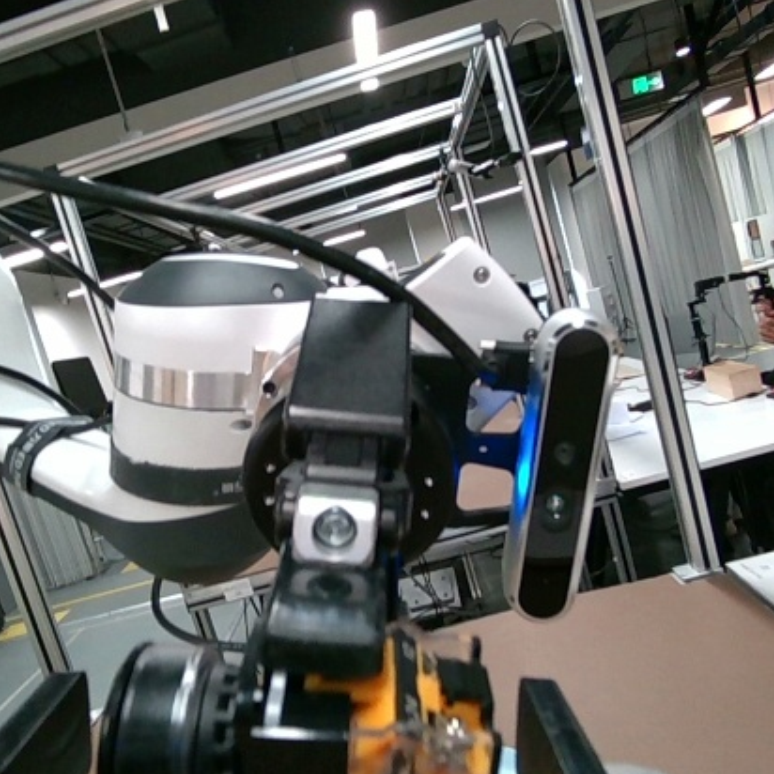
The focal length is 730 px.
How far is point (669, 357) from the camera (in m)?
1.19
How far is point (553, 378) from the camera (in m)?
0.24
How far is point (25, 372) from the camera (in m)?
0.43
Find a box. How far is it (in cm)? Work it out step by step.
Location: (731, 378)
Opposite edges: (705, 380), (759, 380)
Apparent size = 759 − 705 = 54 px
Real size ≈ 18.2 cm
Distance from the camera = focal length × real size / apparent size = 730 × 18.2 / 54 = 246.0 cm
